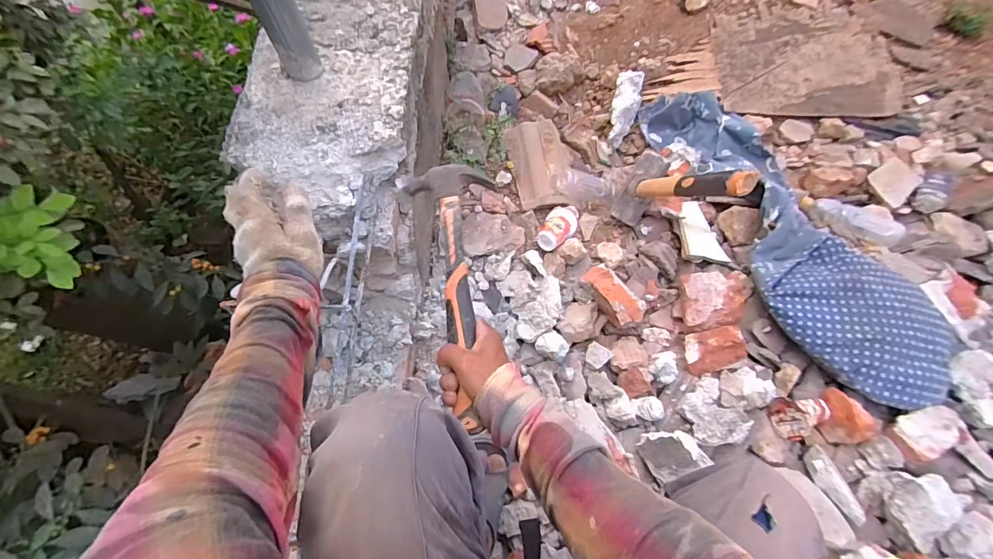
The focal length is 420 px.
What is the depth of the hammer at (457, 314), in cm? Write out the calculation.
Edges: (420, 176), (480, 430)
Physical span parallel to the image plane ≈ 29.9 cm
Span in pixels = sqrt((480 - 420)^2 + (430 - 176)^2) = 261 px
Distance = focal length * physical span / span in pixels = 420 * 29.9 / 261 = 48.1 cm
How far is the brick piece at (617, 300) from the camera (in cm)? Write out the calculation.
Edges: (587, 271), (639, 322)
Physical span parallel to the image plane ≈ 14.3 cm
Span in pixels = sqrt((639 - 587)^2 + (322 - 271)^2) = 73 px
Distance = focal length * physical span / span in pixels = 420 * 14.3 / 73 = 82.3 cm
